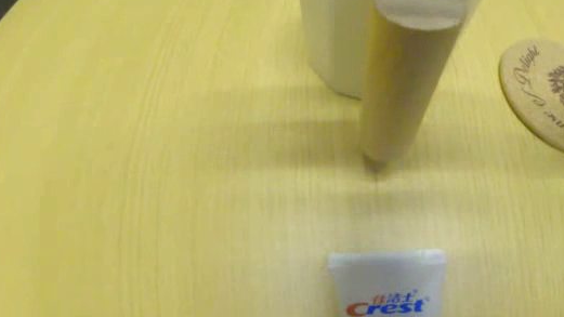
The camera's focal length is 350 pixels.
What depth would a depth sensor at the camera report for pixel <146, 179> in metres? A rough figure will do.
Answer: approximately 0.19 m
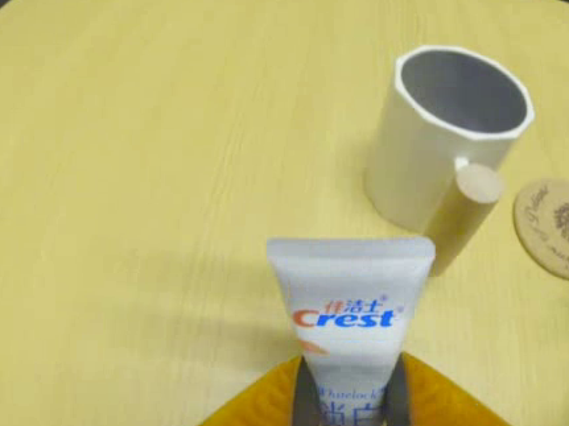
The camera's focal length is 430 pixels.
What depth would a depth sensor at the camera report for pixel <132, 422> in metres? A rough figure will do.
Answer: approximately 0.21 m
